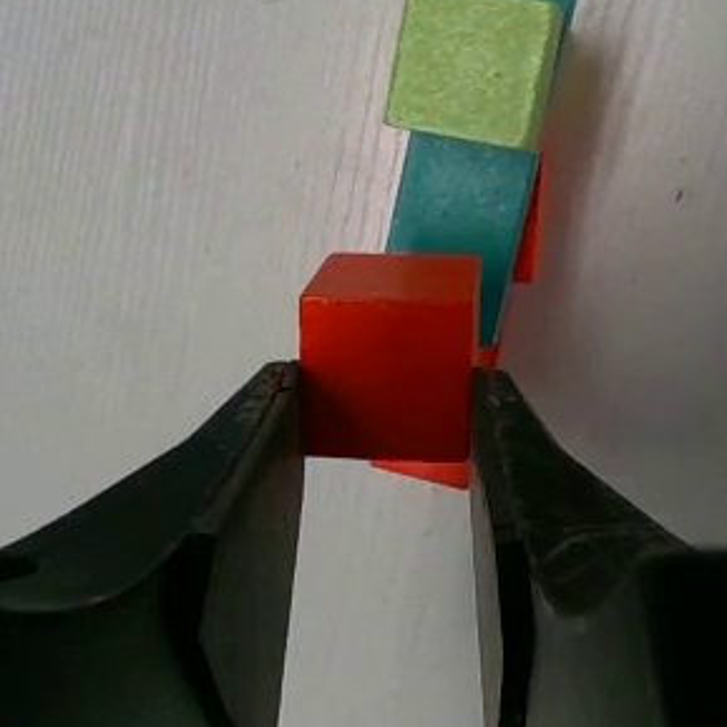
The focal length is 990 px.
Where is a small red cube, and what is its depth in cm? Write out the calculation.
Pixel: (383, 320)
Edges: (300, 357), (474, 357)
Apparent size = 474 − 300 = 174 px
Real size ≈ 2.6 cm
Distance = focal length × real size / apparent size = 990 × 2.6 / 174 = 14.8 cm
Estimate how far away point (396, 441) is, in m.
0.148
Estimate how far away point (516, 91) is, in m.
0.164
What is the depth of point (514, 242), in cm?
19.3
